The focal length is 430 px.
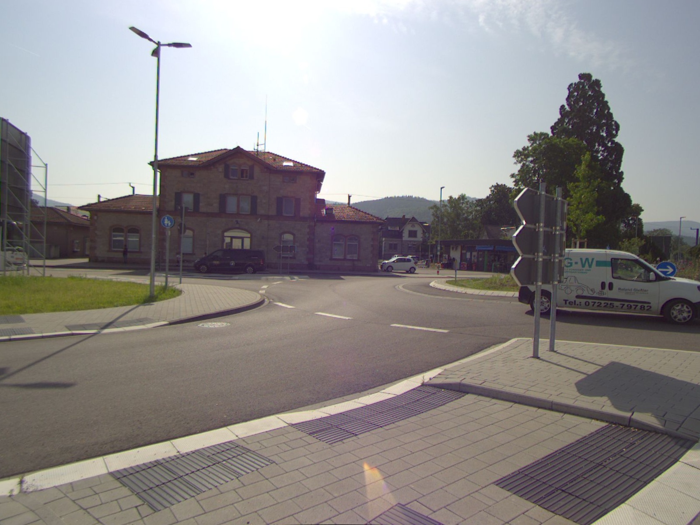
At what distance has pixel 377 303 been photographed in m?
13.7

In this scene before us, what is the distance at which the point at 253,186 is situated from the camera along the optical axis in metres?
38.7

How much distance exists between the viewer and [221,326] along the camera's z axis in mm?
9235

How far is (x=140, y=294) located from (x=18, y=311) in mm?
3622

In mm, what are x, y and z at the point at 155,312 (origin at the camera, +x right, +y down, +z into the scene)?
(-4766, 1175, 10379)

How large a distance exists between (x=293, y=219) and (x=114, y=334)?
31.6m

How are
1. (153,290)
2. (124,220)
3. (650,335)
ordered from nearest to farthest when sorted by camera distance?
(650,335) → (153,290) → (124,220)

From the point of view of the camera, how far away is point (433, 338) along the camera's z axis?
824 centimetres

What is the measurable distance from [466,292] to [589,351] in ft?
35.9

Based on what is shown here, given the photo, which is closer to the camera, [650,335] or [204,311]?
[650,335]

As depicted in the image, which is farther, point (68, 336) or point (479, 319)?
point (479, 319)

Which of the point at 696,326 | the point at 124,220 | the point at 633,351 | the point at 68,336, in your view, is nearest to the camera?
the point at 633,351

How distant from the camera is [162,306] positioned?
11.2 metres

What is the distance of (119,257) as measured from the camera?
37807 millimetres

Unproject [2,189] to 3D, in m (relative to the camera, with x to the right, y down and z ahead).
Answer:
(-13.20, -2.66, 16.03)

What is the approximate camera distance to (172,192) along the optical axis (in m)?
38.0

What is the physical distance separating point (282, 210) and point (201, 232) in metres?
7.53

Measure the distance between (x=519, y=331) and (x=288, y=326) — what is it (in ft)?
16.0

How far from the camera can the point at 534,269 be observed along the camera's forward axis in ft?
21.2

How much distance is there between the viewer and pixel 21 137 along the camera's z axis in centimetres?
1766

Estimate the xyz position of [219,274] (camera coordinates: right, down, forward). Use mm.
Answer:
(-7981, 728, 26178)

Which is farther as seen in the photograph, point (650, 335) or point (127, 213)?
point (127, 213)

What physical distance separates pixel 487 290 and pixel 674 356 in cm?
1207
